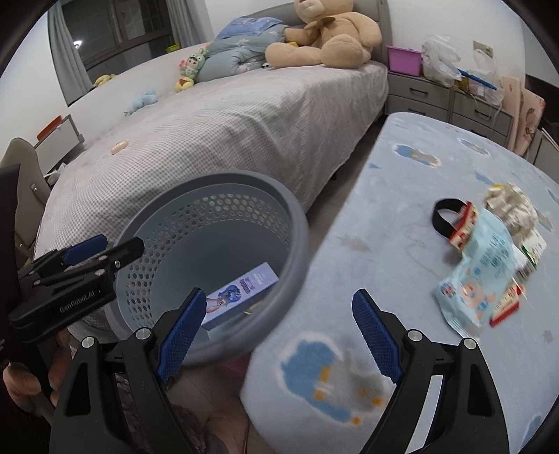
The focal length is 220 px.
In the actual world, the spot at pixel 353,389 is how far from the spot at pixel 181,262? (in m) 0.336
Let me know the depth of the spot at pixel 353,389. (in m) 0.118
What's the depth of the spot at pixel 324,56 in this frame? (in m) 0.745
